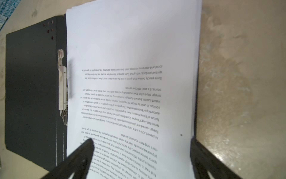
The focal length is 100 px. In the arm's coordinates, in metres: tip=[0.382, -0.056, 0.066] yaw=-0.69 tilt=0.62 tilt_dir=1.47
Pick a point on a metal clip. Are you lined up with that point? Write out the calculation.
Metal clip: pixel (62, 88)
Where the gripper would land if lowered vertically: (153, 128)
Offset right in the image: about -0.150 m
Offset up in the image: about 0.053 m
Image right, in the arm's axes = (cos(yaw), sin(yaw)) = (cos(-0.69), sin(-0.69)) = (0.771, -0.637)
Image up, in the arm's axes = (-sin(yaw), cos(yaw)) = (0.637, 0.771)
Move = offset right * image right + offset up * image up = -0.150 * (0.771, -0.637) + 0.053 * (0.637, 0.771) = (-0.082, 0.136) m
New position = tip + move = (0.382, -0.056) + (-0.082, 0.136) = (0.300, 0.080) m
Distance to move = sqrt((-0.082)^2 + 0.136^2) = 0.159 m
Lined up (within 0.02 m)? 0.159 >= 0.02, so no
